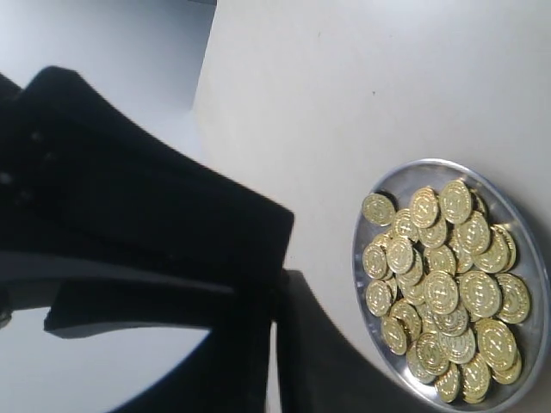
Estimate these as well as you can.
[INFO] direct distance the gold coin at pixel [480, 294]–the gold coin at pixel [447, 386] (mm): 85
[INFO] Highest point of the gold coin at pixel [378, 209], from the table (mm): 16
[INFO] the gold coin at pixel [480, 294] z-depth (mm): 319
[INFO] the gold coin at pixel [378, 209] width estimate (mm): 34
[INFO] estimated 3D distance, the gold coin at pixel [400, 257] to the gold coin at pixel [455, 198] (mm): 83
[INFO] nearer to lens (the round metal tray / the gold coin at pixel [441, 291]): round metal tray
